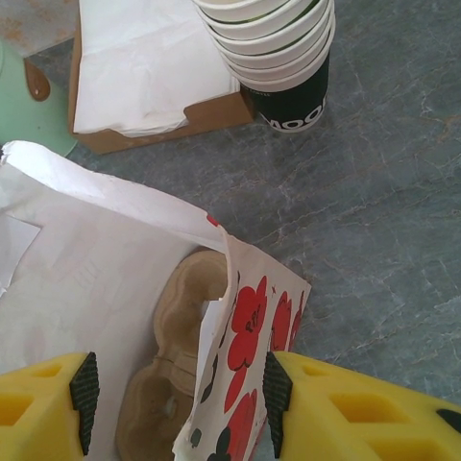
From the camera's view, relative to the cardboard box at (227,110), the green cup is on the left.
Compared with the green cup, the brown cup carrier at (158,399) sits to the right in the photo.
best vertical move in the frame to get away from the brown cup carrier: up
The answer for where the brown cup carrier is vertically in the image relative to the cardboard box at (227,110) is down.
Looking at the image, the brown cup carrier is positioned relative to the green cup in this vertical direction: down.
